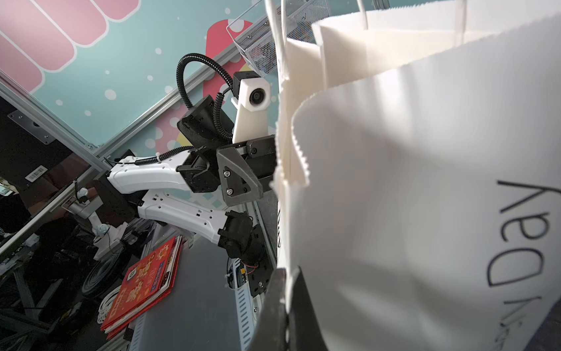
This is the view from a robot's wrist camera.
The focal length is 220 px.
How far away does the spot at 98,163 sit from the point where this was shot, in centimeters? 69.1 cm
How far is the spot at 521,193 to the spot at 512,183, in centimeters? 0.5 cm
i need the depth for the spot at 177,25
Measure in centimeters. 61.0 cm
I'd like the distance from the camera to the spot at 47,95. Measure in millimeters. 605 mm
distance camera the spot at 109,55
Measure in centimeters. 60.2 cm
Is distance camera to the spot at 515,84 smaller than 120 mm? yes
